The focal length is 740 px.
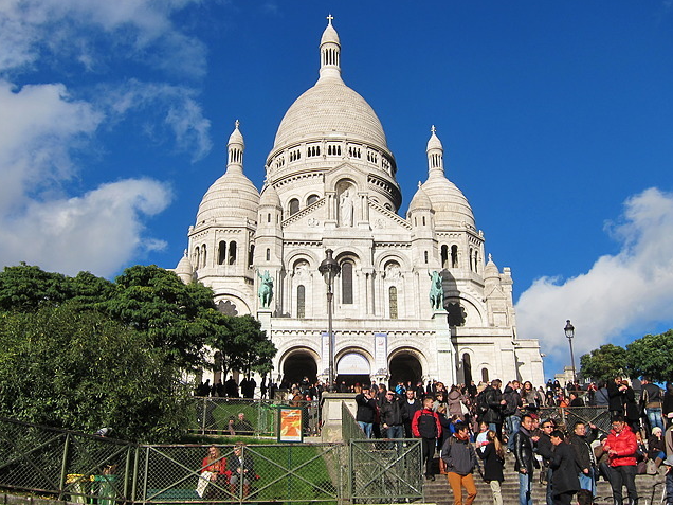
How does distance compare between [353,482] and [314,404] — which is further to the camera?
[314,404]

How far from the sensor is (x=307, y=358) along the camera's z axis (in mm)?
47989

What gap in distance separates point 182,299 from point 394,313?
1773 cm

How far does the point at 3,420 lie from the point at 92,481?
1.99m

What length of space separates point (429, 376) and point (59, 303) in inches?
857

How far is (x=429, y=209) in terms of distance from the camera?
53.3 metres

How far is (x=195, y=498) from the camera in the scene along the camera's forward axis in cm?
1322

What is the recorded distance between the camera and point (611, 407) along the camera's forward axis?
727 inches

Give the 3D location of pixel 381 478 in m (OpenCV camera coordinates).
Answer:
(0.83, 4.16, 13.64)

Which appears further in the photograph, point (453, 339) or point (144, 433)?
point (453, 339)

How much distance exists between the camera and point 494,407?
60.1 feet

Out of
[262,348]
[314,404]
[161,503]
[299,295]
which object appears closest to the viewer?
[161,503]

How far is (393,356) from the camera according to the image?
46.4 meters

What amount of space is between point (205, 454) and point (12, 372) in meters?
6.32

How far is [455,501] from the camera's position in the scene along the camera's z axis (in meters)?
13.6

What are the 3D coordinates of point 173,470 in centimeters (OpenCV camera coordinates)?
(-291, 388, 1326)

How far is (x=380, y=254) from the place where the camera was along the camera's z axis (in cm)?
5156

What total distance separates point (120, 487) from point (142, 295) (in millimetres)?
23570

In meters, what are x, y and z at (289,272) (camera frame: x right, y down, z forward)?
(-3.19, 1.36, 50.25)

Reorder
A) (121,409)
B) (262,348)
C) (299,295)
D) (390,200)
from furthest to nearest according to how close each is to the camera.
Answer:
(390,200) → (299,295) → (262,348) → (121,409)

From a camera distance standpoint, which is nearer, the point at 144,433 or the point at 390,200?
the point at 144,433

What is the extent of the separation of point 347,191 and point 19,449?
145 ft

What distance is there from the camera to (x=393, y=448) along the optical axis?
1406 cm
